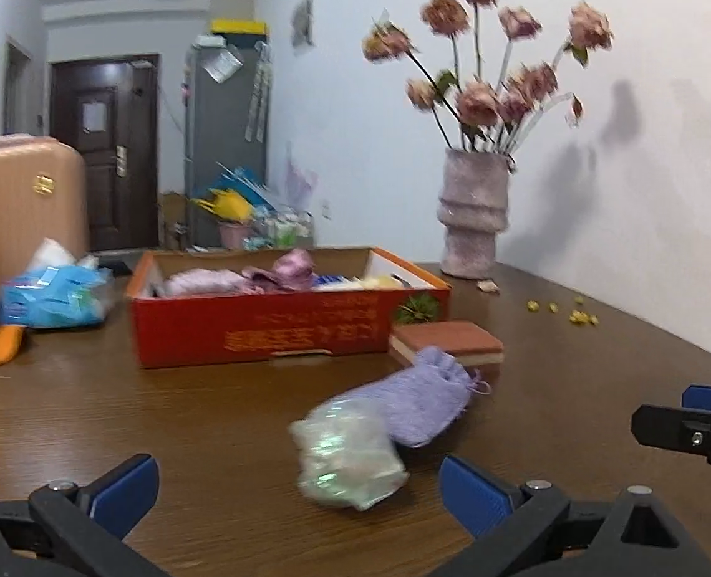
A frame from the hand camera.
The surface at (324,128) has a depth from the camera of 2126 mm.
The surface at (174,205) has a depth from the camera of 4171 mm.
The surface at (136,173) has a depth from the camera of 4281 mm.
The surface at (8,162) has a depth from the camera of 494 mm.
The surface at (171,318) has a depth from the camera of 396 mm.
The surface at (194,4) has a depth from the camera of 3801 mm.
